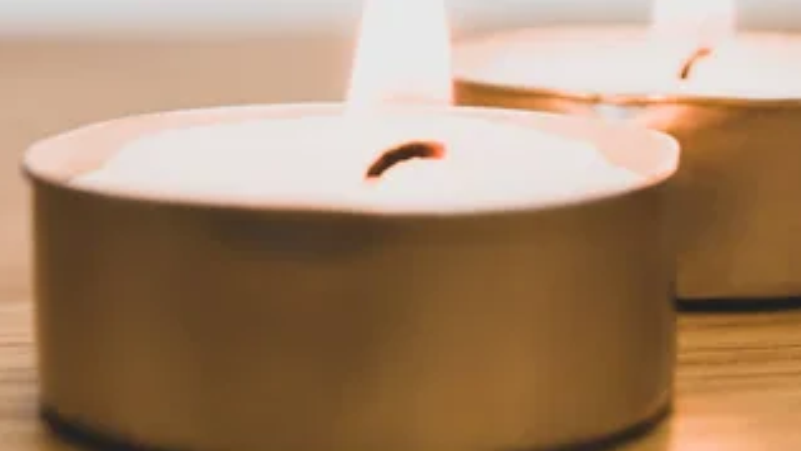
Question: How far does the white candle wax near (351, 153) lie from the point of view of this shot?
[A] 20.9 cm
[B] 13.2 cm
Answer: A

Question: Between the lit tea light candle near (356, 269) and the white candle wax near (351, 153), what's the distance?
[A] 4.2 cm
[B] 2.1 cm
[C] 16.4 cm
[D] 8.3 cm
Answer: B

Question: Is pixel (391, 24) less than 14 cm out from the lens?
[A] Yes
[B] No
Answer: B

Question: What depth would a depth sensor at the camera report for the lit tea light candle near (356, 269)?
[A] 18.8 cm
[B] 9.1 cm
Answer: A

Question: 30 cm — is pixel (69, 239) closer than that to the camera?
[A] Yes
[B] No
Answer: A

